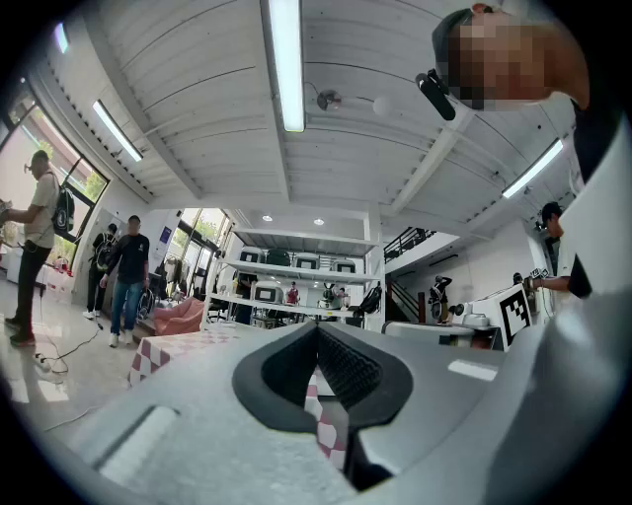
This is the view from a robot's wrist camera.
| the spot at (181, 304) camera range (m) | 1.86 |
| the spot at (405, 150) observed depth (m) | 1.53 |
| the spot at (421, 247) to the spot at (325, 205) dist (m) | 3.63 |
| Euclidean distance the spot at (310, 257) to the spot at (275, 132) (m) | 1.52 |
